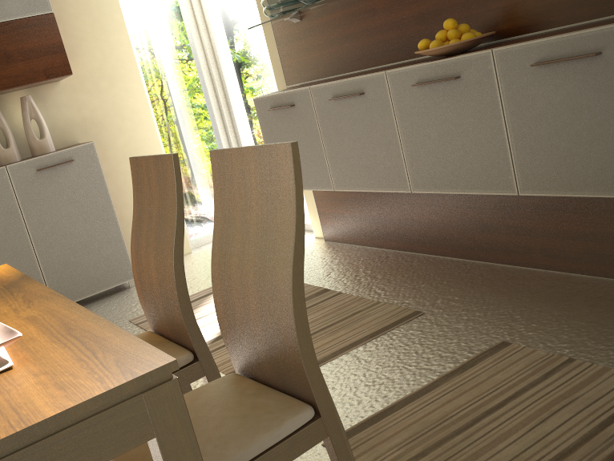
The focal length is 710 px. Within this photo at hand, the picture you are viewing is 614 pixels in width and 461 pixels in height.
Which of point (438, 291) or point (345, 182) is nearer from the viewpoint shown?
point (438, 291)

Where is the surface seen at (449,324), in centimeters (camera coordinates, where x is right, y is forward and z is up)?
(58, 295, -38)

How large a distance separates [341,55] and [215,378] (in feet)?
7.93

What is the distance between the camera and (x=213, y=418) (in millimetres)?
1524

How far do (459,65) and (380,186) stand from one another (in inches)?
32.7

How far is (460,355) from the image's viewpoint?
8.69 feet

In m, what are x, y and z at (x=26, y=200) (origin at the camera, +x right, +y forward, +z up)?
(-1.76, 4.37, 0.19)

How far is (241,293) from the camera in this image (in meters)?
1.63

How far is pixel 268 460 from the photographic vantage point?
1434mm

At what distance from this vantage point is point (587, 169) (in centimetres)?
251

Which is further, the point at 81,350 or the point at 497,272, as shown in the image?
the point at 497,272

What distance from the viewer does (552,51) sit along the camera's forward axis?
247 centimetres

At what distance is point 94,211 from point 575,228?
9.74 ft

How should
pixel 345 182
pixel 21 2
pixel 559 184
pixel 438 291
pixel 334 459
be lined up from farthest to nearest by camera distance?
1. pixel 21 2
2. pixel 345 182
3. pixel 438 291
4. pixel 559 184
5. pixel 334 459

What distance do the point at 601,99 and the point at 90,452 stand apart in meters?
2.02

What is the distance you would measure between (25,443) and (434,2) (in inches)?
112

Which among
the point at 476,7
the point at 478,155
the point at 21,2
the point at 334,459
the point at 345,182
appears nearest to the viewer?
the point at 334,459

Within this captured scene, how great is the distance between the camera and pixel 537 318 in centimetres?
280

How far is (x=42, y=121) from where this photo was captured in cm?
452

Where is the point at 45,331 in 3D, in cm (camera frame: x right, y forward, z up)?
(-51, 137, -20)

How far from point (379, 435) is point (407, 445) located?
0.39 ft

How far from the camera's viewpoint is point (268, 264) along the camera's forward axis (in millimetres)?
1527

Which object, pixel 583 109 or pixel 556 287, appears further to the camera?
pixel 556 287
